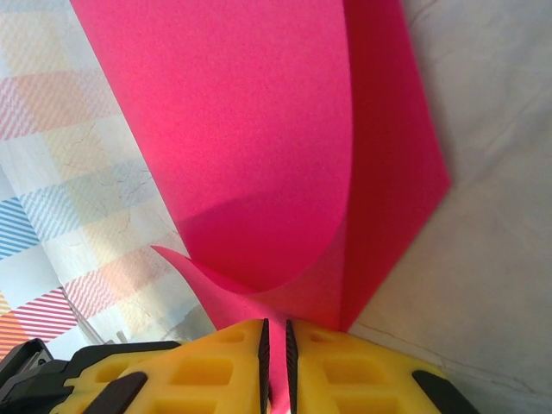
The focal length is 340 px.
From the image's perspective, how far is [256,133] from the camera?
0.228ft

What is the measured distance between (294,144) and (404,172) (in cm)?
2.1

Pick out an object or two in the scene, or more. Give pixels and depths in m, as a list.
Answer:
- paper [259,129]: 0.068 m

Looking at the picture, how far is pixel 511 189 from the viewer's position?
0.143 feet

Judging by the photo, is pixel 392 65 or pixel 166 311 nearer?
pixel 392 65

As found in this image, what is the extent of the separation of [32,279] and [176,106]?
61.7cm

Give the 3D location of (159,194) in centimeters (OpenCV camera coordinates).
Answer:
(-4.1, -0.5, 12.4)

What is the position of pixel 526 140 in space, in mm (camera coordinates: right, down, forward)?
(31, -8, 40)

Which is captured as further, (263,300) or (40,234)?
(40,234)

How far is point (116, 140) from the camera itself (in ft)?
0.438

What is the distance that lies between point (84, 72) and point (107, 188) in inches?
2.24

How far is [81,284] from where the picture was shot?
0.383 metres

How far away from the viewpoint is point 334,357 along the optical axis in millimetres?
69

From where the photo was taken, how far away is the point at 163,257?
146 millimetres

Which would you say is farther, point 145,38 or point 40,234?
point 40,234

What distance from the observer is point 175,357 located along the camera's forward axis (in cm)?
6.9

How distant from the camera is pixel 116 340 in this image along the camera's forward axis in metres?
0.365

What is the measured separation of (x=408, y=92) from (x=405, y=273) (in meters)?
0.032
